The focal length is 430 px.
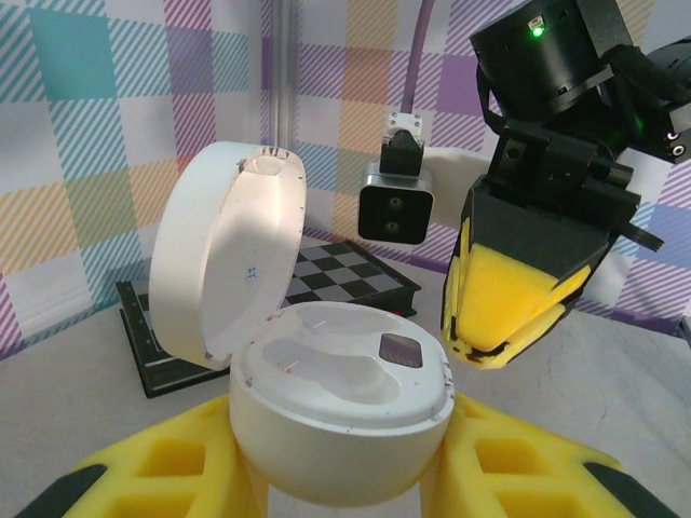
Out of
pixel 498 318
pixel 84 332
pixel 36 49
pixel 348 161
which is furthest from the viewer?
pixel 348 161

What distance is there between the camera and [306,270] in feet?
1.982

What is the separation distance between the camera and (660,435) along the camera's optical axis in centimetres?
42.3

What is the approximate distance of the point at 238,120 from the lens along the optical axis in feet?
2.430

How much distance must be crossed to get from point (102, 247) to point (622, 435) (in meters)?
0.642

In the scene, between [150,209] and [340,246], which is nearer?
[150,209]

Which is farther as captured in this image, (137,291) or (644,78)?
(137,291)

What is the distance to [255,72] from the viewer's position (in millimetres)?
752

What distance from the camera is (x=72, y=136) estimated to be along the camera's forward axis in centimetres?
48.7

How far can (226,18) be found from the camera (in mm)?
654

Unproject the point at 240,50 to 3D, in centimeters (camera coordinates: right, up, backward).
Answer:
(-16.5, 35.1, -70.3)

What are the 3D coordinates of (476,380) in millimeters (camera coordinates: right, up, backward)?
(155, -136, -478)

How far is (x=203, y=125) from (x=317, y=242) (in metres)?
0.285

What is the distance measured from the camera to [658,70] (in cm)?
21.8

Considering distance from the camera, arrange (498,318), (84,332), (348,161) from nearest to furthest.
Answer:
1. (498,318)
2. (84,332)
3. (348,161)

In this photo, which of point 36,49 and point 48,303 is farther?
point 48,303

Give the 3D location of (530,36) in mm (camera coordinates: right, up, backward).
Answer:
(100, 118, -220)

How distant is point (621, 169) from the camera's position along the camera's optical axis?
0.184m

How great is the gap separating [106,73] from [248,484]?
1.881 ft

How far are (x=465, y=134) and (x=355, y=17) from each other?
273 millimetres

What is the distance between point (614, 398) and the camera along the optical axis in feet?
1.533

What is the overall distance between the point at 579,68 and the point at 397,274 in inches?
15.90

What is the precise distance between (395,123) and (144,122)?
45.2cm
